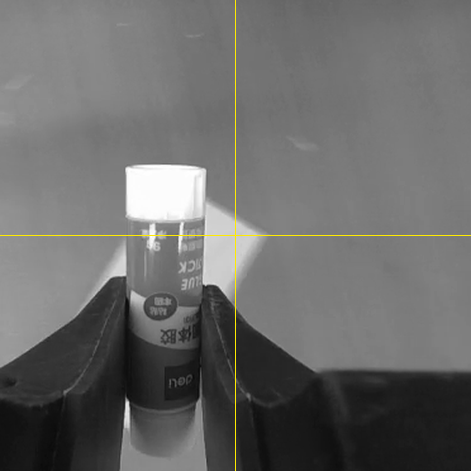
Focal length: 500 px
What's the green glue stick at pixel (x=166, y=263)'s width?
0.018m
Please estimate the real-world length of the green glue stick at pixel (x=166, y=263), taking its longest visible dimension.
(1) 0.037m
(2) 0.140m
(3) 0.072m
3
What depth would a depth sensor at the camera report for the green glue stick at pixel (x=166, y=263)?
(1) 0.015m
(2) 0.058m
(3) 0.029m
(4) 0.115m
4
